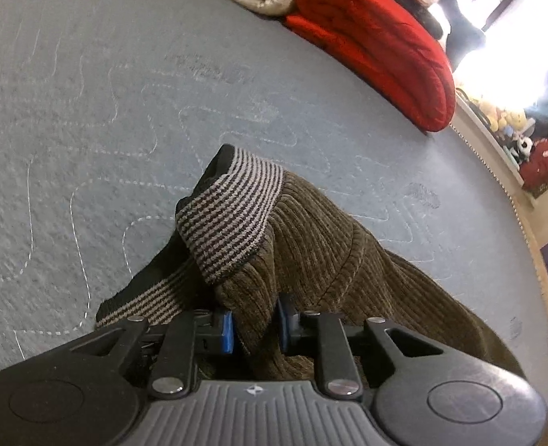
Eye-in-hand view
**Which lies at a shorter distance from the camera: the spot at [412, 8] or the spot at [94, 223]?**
The spot at [94, 223].

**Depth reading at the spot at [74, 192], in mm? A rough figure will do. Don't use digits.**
One hundred eighty-four millimetres.

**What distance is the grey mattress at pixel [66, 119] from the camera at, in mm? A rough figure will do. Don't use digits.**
Two hundred eleven millimetres.

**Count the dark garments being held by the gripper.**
There is one dark garment at the gripper.

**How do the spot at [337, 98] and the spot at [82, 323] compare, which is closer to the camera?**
The spot at [82, 323].

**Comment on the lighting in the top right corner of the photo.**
The top right corner is very bright and washed out.

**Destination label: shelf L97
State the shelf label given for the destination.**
Shelf L97

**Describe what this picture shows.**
A black gripper is at a dark knitted garment with ribbed edges, above a grey quilted surface with a red item and other things in the background.

